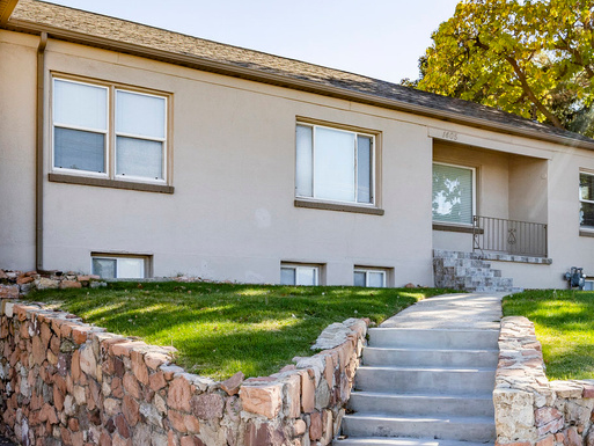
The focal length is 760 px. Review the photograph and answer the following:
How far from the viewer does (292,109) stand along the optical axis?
13382 mm

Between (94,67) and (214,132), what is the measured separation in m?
2.08

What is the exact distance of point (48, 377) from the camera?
8.06 meters

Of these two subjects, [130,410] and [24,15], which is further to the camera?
[24,15]

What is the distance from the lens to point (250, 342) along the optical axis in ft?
22.0

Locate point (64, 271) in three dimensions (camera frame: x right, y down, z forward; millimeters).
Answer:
(-3227, 678, 10954)

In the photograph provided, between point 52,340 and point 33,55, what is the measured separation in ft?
15.8

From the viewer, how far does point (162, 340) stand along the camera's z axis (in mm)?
6940

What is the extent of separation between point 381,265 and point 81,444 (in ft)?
26.1

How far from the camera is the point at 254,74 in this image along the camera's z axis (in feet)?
41.6

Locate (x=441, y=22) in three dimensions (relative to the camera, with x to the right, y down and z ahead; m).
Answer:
(4.56, -6.30, 23.61)

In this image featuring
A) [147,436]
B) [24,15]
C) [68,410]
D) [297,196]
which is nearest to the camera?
[147,436]

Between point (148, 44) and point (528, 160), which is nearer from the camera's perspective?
point (148, 44)

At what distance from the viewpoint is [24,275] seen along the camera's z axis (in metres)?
10.2

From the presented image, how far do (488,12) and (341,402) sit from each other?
61.4 ft

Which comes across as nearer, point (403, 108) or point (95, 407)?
point (95, 407)

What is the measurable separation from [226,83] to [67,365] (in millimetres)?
6269

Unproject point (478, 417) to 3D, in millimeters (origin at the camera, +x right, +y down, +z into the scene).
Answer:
(1512, 1616, 6236)

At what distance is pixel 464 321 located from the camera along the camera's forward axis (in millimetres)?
8474

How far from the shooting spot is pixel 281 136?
13.2 metres

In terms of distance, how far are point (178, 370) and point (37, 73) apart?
22.0 ft

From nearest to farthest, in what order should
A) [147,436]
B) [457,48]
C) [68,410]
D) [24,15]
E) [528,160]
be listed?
[147,436] → [68,410] → [24,15] → [528,160] → [457,48]

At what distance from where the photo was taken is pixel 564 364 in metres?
6.11
